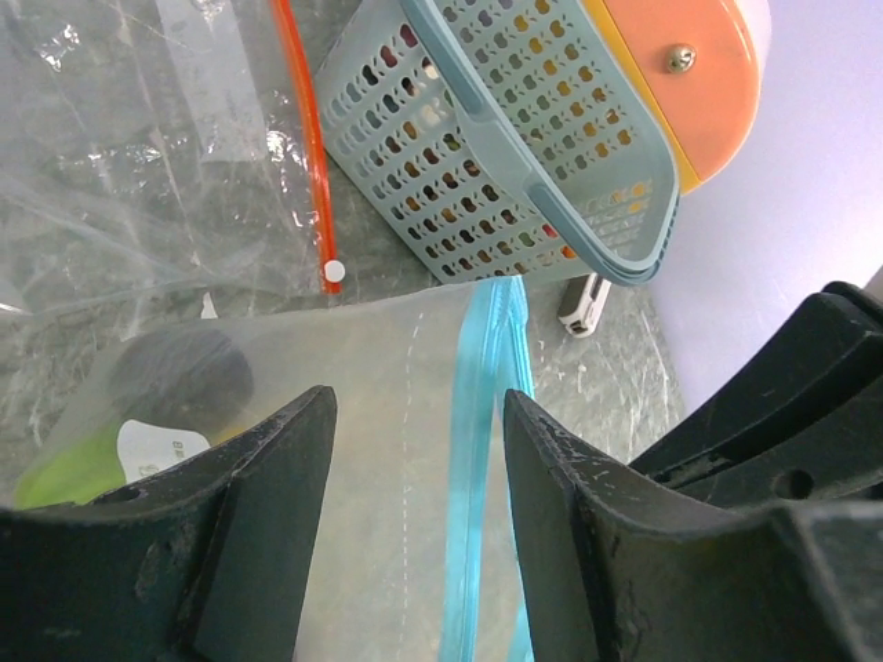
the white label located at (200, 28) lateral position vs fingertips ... Left: 182 mm
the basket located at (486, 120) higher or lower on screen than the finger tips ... Higher
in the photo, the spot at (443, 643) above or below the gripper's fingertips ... Below
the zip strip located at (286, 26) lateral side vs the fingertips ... Left
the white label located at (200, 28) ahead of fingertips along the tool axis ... 342 mm
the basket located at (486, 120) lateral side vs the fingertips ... Right
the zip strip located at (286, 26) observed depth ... 359 mm
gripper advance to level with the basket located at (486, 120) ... 227 mm
